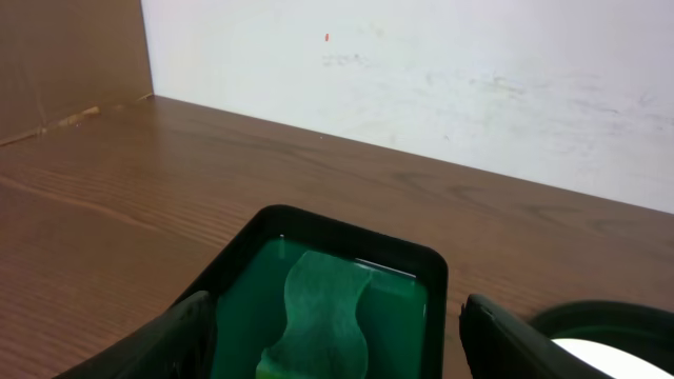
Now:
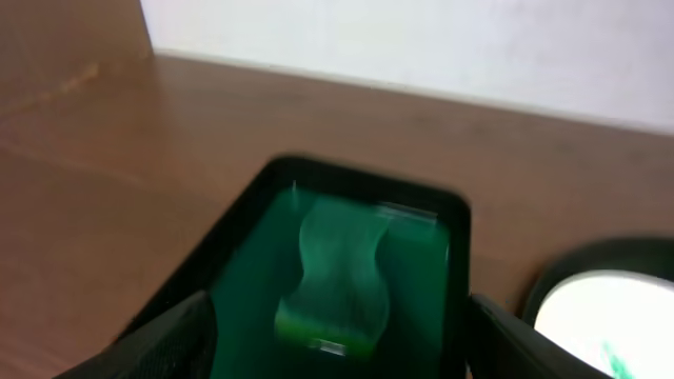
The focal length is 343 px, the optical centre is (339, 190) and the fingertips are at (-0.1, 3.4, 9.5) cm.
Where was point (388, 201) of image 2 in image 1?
[371, 256]
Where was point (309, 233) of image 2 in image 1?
[294, 283]
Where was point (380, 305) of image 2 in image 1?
[359, 361]
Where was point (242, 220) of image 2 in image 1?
[230, 267]
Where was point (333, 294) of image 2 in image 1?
[314, 347]
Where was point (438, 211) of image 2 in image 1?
[418, 269]
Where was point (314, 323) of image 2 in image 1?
[294, 377]
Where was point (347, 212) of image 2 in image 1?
[332, 264]
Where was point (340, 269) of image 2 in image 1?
[322, 322]
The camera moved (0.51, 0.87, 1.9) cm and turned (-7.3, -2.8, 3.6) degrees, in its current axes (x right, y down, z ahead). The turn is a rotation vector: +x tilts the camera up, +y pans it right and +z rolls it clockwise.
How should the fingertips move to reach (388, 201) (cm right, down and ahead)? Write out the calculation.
In image 1: (371, 256)
Lens distortion: small
With the camera's turn undone = (371, 256) rotated by (7.3, 2.8, -3.6) degrees = (390, 209)
Parallax in y = 209 - 201 = 8 px, too small to triangulate
Depth by eye ≈ 33.0 cm
Right of the camera = (x - centre x) × depth / focal length = (388 - 339) × 33.0 / 343 = 4.7 cm
Down from the camera = (y - centre y) × depth / focal length = (201 - 190) × 33.0 / 343 = 1.1 cm
From the fingertips = (right, down, depth) - fingertips = (4.7, 1.1, 33.0) - (-0.1, 3.4, 9.5) = (4.8, -2.3, 23.5) cm
Would the fingertips close on that exact spot? no
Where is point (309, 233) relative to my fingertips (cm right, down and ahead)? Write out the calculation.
In image 1: (294, 283)
Lens distortion: small
With the camera's turn undone = (294, 283) rotated by (7.3, 2.8, -3.6) degrees = (316, 239)
Parallax in x = 316 - 309 = 7 px, too small to triangulate
Depth by eye ≈ 27.5 cm
Right of the camera = (x - centre x) × depth / focal length = (309 - 339) × 27.5 / 343 = -2.4 cm
Down from the camera = (y - centre y) × depth / focal length = (233 - 190) × 27.5 / 343 = 3.4 cm
From the fingertips = (right, down, depth) - fingertips = (-2.4, 3.4, 27.5) - (-0.1, 3.4, 9.5) = (-2.3, 0.0, 18.0) cm
Would the fingertips close on that exact spot? no
